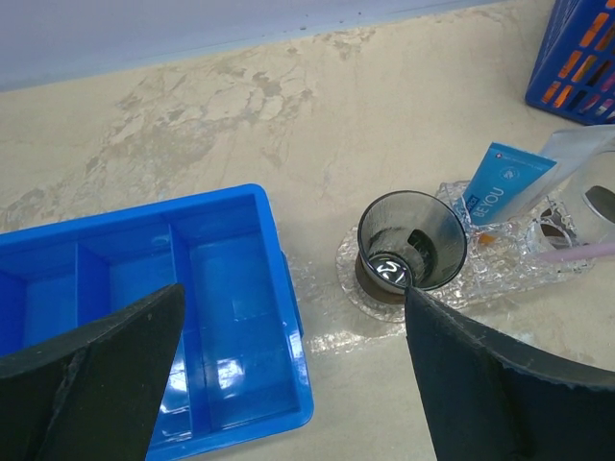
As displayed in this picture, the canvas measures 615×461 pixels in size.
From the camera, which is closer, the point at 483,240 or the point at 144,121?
the point at 483,240

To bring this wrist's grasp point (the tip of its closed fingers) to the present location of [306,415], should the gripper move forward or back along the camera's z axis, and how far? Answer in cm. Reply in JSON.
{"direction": "forward", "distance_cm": 10.9}

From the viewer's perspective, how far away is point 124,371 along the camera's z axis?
0.099 metres

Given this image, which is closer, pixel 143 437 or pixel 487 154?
pixel 143 437

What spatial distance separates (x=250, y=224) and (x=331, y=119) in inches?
7.22

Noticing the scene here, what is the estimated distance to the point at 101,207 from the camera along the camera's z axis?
0.414m

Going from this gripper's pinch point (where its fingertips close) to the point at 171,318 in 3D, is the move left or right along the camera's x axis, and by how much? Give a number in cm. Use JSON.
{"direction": "left", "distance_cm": 4.3}

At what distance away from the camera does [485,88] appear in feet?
1.612

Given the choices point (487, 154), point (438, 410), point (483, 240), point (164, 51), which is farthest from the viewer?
point (164, 51)

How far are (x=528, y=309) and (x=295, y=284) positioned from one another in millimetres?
237

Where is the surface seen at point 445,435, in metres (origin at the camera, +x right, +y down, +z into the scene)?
(0.037, 0.056, 0.103)

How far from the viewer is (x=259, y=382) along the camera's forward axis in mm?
342

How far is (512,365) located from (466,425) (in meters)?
0.026

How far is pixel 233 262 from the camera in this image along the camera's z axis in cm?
38.7

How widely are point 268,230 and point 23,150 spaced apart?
35.0cm

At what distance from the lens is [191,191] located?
42.4 centimetres

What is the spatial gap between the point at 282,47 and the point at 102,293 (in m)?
0.389

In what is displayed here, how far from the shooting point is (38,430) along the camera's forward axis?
0.068 metres

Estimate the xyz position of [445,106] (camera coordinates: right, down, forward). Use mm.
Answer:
(169, -164, 479)

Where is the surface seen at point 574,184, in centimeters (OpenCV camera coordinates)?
(22.5, -4.2, 32.0)

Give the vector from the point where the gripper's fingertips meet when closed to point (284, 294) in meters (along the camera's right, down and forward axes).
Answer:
(-0.014, 0.023, 0.145)

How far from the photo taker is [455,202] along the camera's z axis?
1.081ft

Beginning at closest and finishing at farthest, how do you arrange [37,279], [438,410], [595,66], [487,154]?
[438,410] < [487,154] < [37,279] < [595,66]

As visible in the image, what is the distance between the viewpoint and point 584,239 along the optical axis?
0.311 metres

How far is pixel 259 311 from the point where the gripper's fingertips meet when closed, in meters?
0.230

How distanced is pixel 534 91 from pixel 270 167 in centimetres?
33.8

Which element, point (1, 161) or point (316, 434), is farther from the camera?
point (1, 161)
